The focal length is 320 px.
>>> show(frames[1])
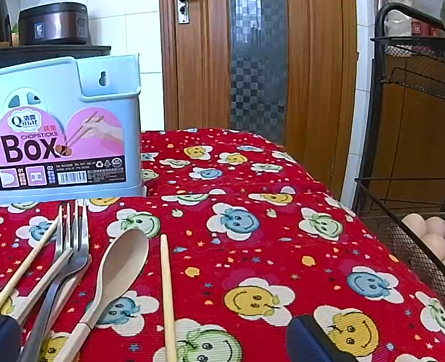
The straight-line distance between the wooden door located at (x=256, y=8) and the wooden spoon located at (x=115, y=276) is 138.6 centimeters.
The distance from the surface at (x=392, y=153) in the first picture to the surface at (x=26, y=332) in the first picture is 108.9 centimeters.
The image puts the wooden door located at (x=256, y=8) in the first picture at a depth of 126.8 centimeters.
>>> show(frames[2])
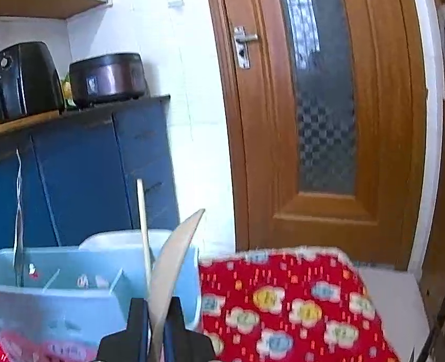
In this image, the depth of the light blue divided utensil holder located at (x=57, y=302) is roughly 18.1 centimeters.
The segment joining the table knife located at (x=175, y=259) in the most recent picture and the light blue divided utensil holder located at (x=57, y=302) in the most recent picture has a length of 12.7 centimeters.
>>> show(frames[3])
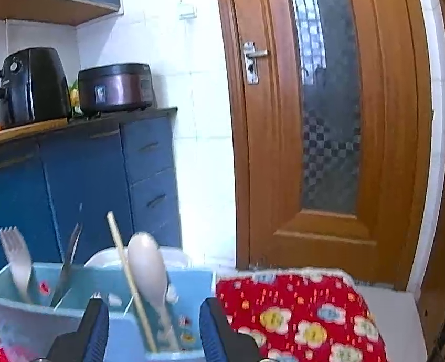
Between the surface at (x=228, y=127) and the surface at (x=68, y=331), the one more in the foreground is the surface at (x=68, y=331).
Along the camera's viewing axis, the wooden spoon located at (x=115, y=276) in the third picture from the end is 16.7 centimeters out.
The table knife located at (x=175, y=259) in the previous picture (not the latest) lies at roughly 10.9 centimeters from the camera.
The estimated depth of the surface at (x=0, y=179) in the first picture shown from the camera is 24.3 centimeters.
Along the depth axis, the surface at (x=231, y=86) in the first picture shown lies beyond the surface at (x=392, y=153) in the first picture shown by 43.8 centimeters.
